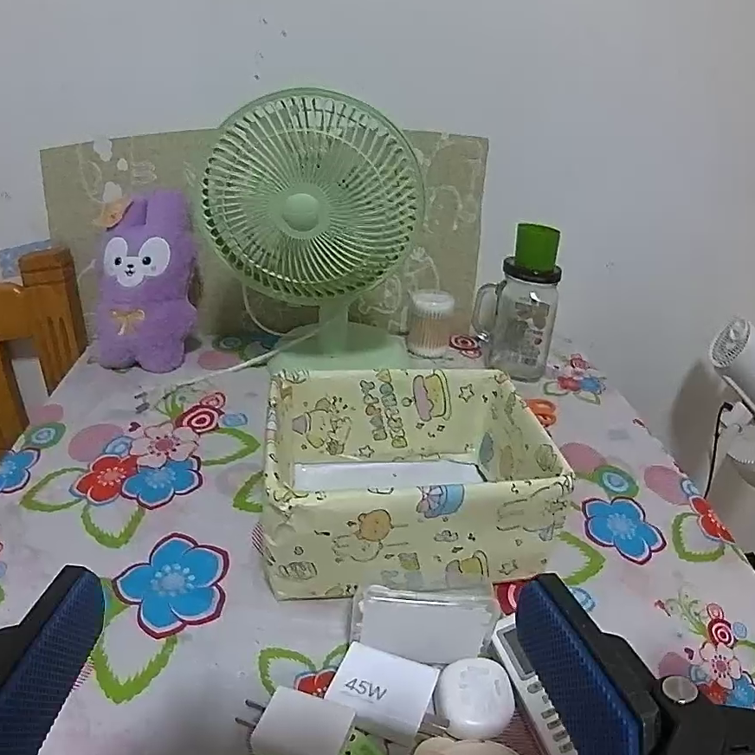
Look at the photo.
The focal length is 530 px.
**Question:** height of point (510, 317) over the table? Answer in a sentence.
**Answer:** Relative to the table, the height of point (510, 317) is 3.1 in.

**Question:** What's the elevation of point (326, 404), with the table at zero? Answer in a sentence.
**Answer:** Relative to the table, the height of point (326, 404) is 2.8 in.

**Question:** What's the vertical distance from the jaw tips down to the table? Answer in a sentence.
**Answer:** The tool tip's height over the table is 7.8 in.

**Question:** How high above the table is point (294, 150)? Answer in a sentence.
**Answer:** Measured up from the table, point (294, 150) is at 10.5 in.

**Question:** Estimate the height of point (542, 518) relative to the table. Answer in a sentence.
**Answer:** Relative to the table, the height of point (542, 518) is 2.7 in.

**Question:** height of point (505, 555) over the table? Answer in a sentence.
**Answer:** Point (505, 555) is 1.5 in above the table.

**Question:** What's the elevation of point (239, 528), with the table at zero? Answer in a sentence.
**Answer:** Relative to the table, the height of point (239, 528) is 0.0 in.

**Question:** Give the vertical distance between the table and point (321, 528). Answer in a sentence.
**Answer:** Point (321, 528) is 3.1 in above the table.

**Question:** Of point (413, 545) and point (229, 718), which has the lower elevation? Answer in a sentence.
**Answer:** Of point (413, 545) and point (229, 718), point (229, 718) is lower.

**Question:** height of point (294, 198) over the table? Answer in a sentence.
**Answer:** Measured up from the table, point (294, 198) is at 8.8 in.

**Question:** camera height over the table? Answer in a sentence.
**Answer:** The lens's height over the table is 11.7 in.

